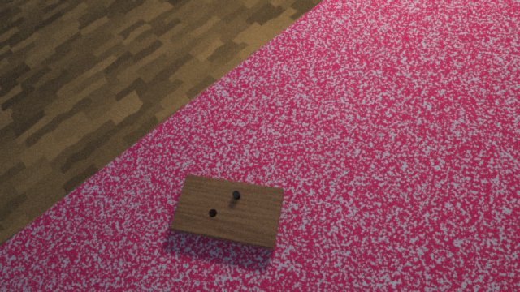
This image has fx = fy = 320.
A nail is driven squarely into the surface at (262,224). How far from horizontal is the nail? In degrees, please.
90
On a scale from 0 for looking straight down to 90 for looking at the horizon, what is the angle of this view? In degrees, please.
27
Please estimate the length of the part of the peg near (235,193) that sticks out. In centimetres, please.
1
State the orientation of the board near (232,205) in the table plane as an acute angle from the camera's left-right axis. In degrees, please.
11
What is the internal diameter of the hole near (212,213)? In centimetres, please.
1
